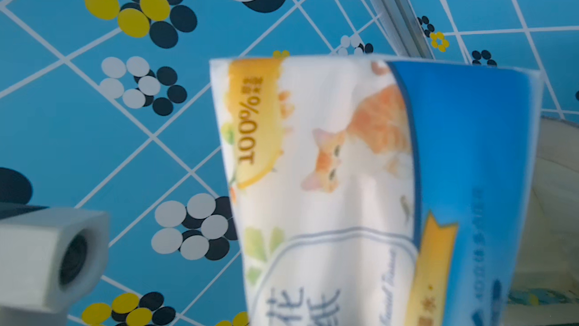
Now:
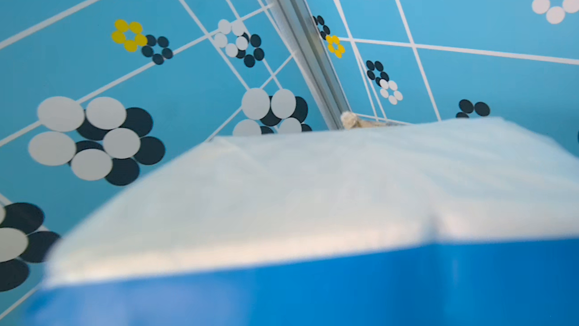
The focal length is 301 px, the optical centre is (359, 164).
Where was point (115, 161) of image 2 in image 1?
hidden
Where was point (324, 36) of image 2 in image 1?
[428, 34]
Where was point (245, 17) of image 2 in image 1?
[361, 30]
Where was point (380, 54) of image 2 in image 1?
[488, 43]
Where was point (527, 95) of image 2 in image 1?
out of view
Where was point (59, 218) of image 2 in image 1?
hidden
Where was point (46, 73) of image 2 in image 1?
hidden
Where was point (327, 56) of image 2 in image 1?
[430, 52]
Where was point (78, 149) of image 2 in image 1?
hidden
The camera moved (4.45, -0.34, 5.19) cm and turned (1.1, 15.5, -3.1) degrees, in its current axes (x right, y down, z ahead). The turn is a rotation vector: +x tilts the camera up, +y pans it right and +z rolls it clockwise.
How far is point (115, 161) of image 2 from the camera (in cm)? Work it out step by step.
Same point in image 1: hidden, so can't triangulate
Estimated depth ~ 37.5 cm
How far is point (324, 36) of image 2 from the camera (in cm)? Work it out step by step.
Same point in image 1: (428, 34)
Lens distortion: small, but non-square pixels can throw off triangulation
Estimated depth ~ 48.7 cm
